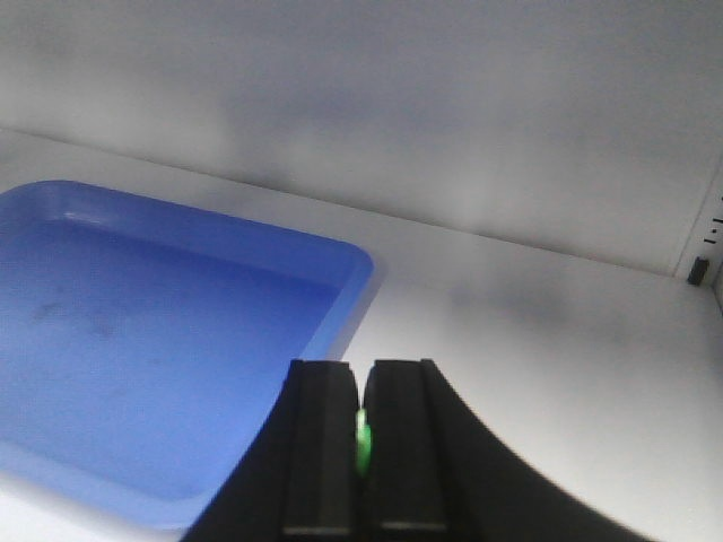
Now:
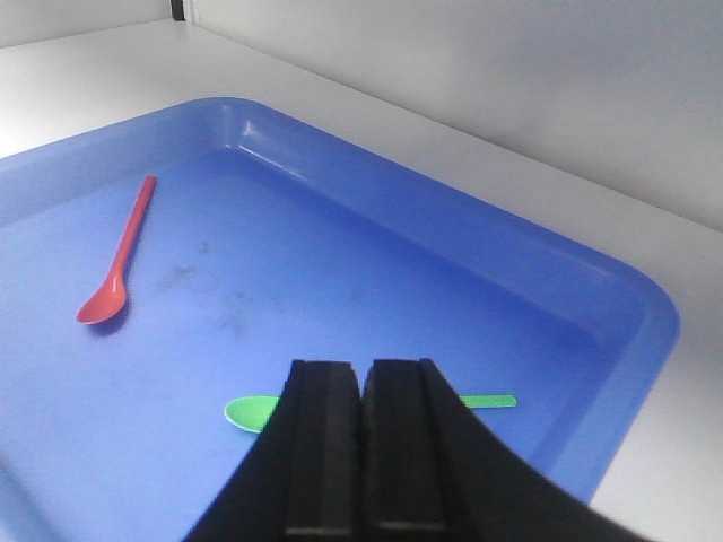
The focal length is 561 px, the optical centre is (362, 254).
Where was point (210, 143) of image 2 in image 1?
[39, 218]
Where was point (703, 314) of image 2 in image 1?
[396, 264]
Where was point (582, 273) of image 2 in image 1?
[319, 252]
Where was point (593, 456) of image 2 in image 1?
[325, 333]
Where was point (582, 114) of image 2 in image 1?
[313, 156]
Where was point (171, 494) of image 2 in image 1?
[90, 419]
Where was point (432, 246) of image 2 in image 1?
[228, 257]
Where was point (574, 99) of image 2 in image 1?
[306, 147]
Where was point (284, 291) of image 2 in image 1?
[130, 304]
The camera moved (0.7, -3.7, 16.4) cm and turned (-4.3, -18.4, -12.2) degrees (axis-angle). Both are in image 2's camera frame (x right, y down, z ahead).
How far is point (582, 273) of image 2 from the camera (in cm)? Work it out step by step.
Match in image 1: (319, 252)
Lens distortion: small
Corrected for the turn = (319, 252) rotated by (4.3, 18.4, 12.2) degrees = (507, 219)
Shift in x = 507 − 582 = -75 px
Pixels from centre = 507 − 362 = 145 px
Depth = (focal length × move right − pixels from centre × move ahead) ÷ shift = (561 × 0.7 − 145 × 16.4) ÷ (-75) = (392.7 − 2378) ÷ (-75) = -1985.3 ÷ (-75) = 26.5 cm
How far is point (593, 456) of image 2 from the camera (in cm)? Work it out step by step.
Match in image 1: (325, 333)
Lens distortion: small
Corrected for the turn = (325, 333) rotated by (4.3, 18.4, 12.2) degrees = (495, 302)
Shift in y = 302 − 456 = -154 px
Pixels from centre = 302 − 254 = 48 px
Depth = (focal length × move down − pixels from centre × move ahead) ÷ shift = (561 × (-3.7) − 48 × 16.4) ÷ (-154) = (-2075.7 − 787.2) ÷ (-154) = -2862.9 ÷ (-154) = 18.6 cm
